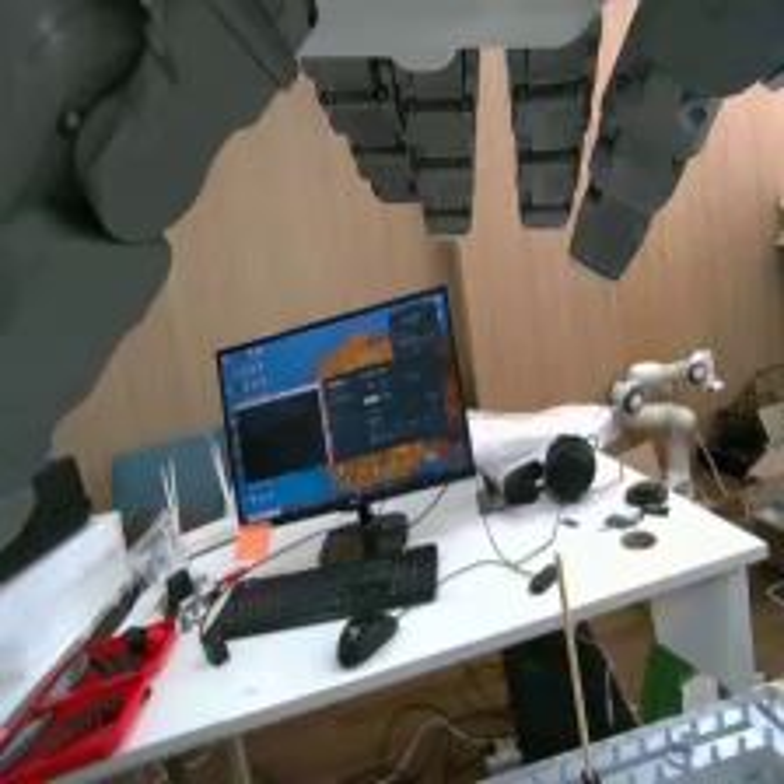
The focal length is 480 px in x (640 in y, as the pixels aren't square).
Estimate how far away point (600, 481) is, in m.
1.099
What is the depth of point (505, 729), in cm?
157.6
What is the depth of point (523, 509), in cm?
106.6
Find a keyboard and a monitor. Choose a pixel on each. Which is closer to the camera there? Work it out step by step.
Keyboard: pixel (257, 607), depth ≈ 93.8 cm
Monitor: pixel (358, 411), depth ≈ 107.9 cm
Depths: 93.8 < 107.9
Closer to the camera: keyboard
